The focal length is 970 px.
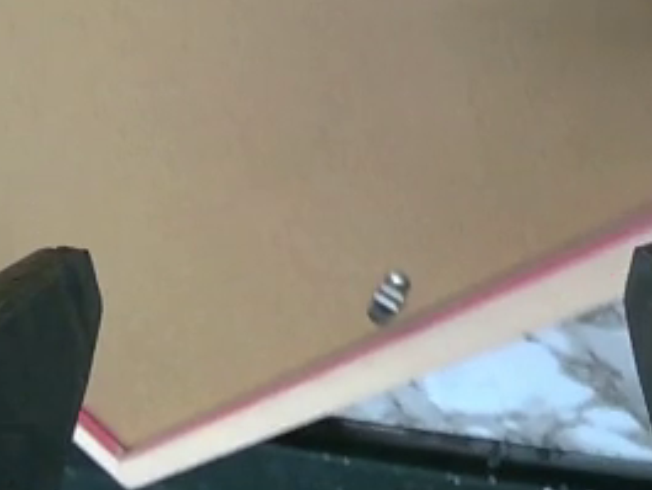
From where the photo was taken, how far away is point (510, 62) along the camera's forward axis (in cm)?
22.5

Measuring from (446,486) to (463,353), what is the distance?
97 millimetres

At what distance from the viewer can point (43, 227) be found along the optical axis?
0.35m

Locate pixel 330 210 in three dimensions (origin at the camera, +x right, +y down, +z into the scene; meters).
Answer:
(0.002, -0.010, 0.283)

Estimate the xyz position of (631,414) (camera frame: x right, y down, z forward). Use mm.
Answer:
(91, 50, 288)

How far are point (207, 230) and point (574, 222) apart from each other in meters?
0.12

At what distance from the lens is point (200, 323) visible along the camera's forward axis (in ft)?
1.13

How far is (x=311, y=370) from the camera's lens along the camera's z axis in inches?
12.88

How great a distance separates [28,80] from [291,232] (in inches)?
3.79

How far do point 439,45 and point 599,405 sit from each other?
126 millimetres

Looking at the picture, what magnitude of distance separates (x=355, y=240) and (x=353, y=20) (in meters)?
0.07

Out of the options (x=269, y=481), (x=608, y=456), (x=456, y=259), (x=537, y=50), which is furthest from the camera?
(x=269, y=481)

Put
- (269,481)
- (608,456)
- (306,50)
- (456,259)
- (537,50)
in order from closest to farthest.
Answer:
(537,50), (306,50), (456,259), (608,456), (269,481)

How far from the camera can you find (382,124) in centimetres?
25.5

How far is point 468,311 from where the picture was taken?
10.50 inches

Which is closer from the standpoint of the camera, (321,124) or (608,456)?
(321,124)

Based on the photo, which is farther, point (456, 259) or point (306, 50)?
point (456, 259)

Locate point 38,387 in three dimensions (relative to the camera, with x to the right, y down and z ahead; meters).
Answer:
(-0.037, 0.018, 0.130)

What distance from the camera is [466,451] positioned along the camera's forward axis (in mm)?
340

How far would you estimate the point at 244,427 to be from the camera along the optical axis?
1.170ft

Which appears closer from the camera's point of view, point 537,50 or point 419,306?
point 537,50

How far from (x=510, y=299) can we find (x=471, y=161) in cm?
3.8

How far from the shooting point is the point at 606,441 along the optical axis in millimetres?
301
